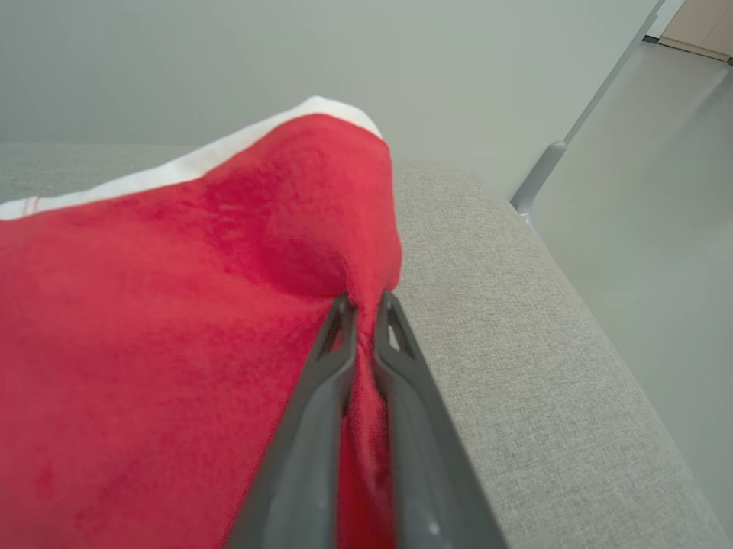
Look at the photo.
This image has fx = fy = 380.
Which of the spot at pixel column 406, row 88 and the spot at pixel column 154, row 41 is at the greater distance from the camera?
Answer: spot at pixel column 406, row 88
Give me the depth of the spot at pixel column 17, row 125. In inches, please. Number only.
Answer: 18.6
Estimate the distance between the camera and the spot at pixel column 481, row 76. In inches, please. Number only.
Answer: 22.8
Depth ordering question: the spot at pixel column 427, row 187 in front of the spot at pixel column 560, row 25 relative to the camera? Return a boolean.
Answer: true
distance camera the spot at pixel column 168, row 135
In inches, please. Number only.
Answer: 21.1
